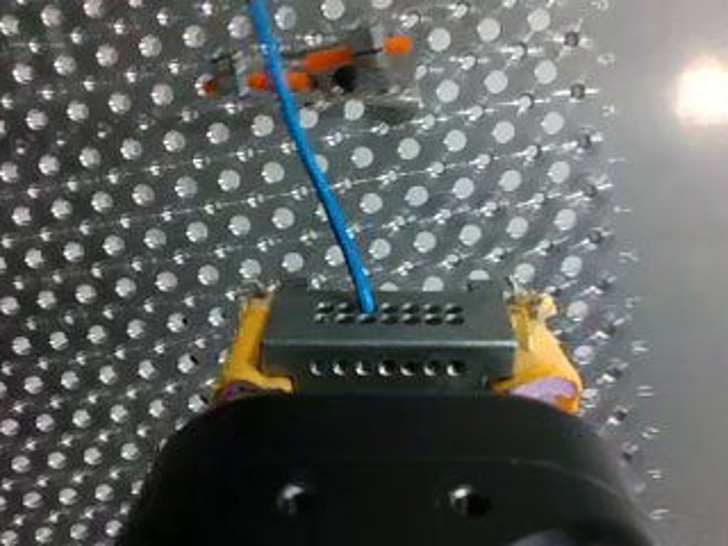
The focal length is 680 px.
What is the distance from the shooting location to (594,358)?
32.2 cm

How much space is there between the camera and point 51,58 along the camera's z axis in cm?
30.9

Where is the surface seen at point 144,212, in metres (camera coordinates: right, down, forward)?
(-0.101, -0.028, 0.321)

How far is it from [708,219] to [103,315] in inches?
11.21

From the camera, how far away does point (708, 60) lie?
0.29 meters

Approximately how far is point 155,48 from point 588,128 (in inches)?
7.54

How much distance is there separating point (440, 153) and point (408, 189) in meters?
0.02

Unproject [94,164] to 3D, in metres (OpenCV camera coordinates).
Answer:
(-0.122, -0.049, 0.318)

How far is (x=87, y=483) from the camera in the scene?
35.2 cm

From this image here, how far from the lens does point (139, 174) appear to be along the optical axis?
31.7cm

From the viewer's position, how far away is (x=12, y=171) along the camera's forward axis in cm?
32.3

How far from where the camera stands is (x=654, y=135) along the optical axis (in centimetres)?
29.9

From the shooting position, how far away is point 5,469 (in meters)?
0.36
